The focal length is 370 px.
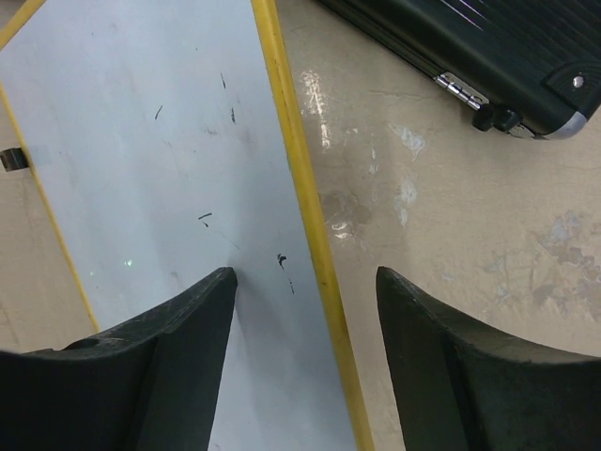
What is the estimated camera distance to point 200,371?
104mm

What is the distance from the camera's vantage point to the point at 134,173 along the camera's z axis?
16.5cm

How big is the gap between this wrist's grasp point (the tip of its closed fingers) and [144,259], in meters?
0.091

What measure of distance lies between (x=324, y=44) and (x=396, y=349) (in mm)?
202

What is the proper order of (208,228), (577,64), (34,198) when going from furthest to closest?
(34,198) → (577,64) → (208,228)

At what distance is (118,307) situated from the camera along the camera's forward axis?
23.1cm

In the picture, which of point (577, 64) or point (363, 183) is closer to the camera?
point (577, 64)

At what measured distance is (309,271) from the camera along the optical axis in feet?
0.397

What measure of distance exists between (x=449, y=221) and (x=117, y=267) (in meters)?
0.224

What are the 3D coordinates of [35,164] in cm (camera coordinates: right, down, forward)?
(-17.5, -4.3, 23.5)

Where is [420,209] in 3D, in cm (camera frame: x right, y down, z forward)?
(8.2, -1.6, 27.0)

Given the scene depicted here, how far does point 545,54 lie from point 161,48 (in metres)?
0.185

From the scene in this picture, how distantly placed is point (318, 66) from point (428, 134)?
8.8 cm

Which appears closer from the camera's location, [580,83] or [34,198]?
[580,83]

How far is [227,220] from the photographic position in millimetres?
136

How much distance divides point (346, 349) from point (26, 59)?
0.712 feet

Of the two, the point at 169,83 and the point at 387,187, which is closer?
the point at 169,83

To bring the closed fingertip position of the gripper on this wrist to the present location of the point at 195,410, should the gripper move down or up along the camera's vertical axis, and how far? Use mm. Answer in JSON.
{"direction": "down", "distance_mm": 31}

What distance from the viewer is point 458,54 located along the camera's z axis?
7.49 inches

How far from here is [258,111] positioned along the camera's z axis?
0.362 feet

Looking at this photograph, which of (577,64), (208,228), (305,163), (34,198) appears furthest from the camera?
(34,198)

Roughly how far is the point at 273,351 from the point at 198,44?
113 millimetres

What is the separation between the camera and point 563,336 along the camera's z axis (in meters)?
0.301

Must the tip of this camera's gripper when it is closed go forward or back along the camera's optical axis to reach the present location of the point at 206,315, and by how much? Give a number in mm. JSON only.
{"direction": "back", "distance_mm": 39}

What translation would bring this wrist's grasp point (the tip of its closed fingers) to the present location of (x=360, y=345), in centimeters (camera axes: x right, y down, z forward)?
(4.3, 7.4, 14.9)

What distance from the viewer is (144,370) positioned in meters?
0.070

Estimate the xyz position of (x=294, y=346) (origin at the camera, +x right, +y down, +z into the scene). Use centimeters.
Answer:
(-0.5, 4.3, 13.9)
